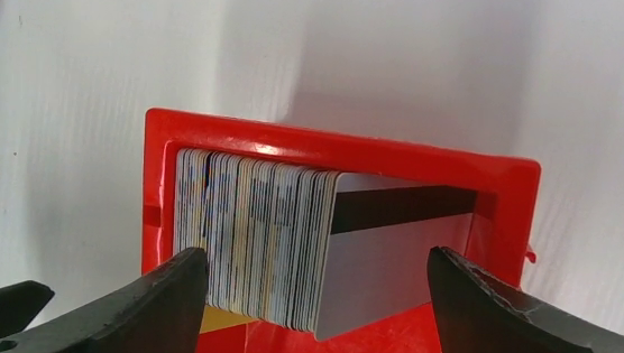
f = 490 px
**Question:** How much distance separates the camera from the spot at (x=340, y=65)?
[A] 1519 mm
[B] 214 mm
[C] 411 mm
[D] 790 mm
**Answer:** B

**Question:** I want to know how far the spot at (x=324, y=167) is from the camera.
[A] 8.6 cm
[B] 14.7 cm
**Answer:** B

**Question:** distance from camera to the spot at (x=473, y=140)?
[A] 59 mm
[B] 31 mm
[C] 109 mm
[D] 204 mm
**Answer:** D

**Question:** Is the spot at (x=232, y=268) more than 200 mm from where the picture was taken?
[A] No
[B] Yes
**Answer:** A

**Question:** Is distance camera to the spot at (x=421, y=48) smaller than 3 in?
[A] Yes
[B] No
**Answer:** B

